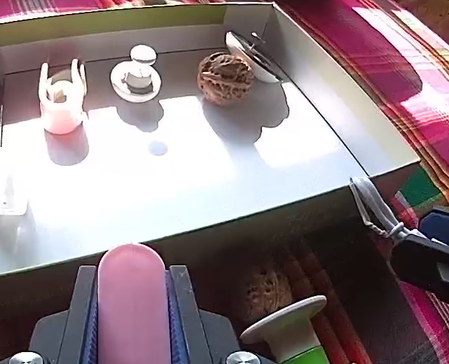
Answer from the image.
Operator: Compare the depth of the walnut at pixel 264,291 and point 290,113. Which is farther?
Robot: point 290,113
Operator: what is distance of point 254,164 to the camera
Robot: about 22.1 cm
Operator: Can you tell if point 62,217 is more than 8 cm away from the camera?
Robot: yes
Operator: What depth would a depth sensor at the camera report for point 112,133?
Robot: about 20.9 cm
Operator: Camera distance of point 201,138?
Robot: about 22.2 cm
